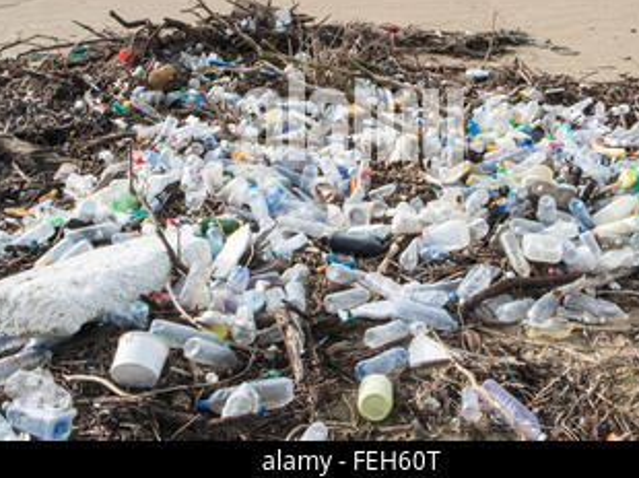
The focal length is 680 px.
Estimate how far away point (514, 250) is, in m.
2.658
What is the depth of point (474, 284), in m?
2.566
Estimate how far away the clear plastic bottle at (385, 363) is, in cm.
221.9
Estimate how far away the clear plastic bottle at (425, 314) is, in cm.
240.5
